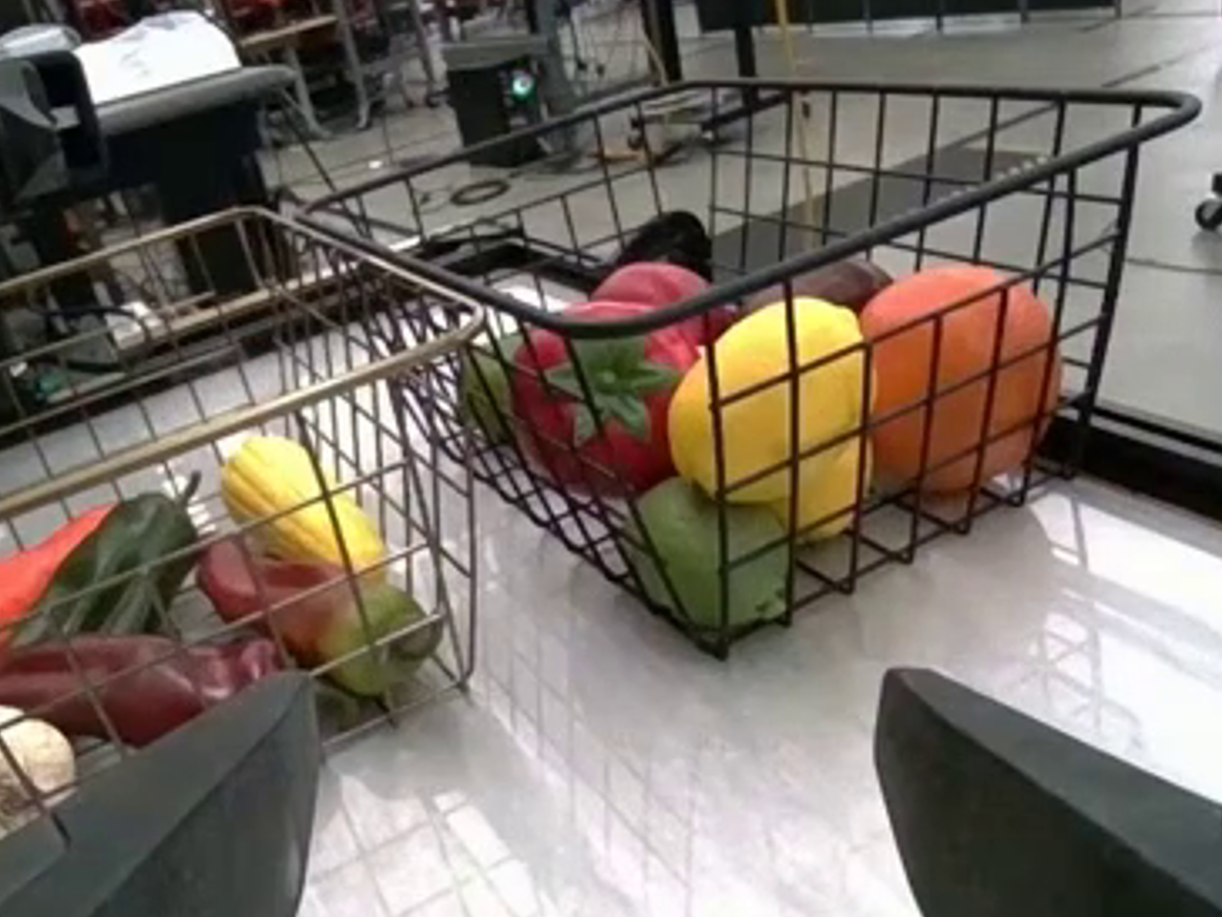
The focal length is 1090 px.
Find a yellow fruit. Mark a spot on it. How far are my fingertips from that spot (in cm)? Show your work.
Where the fingertips would meet: at (589, 722), depth ≈ 10.9 cm
Yellow fruit: at (746, 351), depth ≈ 32.9 cm
Ahead = object depth - fingertip depth = 32.9 - 10.9 = 22.0 cm
Right of the fingertips ≈ 6.9 cm
Down from the fingertips ≈ -7.5 cm
Distance = sqrt(ahead^2 + right^2 + down^2) = sqrt(22.0^2 + 6.9^2 + (-7.5)^2) = 24.2 cm
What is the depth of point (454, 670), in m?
0.377
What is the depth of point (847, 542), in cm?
38.9
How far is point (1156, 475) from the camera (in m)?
0.372
